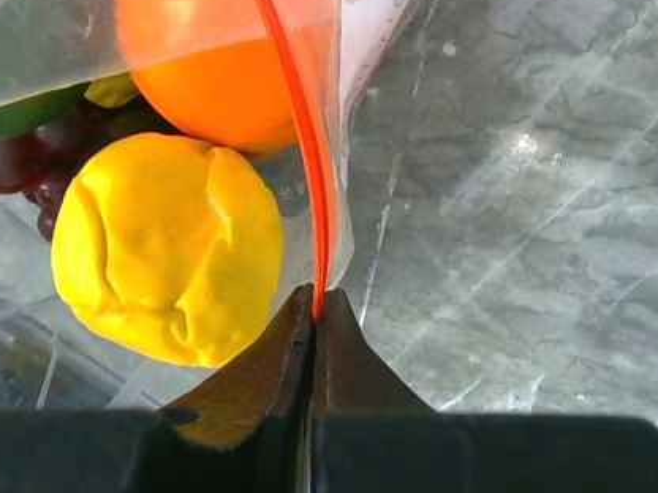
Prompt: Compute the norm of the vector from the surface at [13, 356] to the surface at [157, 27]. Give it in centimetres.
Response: 35.9 cm

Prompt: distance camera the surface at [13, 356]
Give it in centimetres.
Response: 44.5 cm

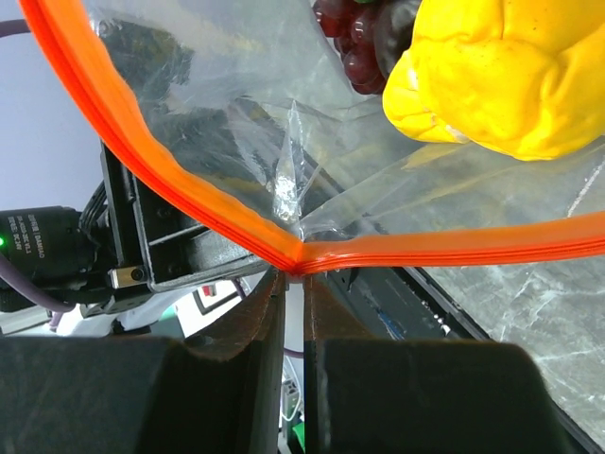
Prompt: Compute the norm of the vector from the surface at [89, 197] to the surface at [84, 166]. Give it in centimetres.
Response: 5.7 cm

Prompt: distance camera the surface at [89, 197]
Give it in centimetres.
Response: 61.2 cm

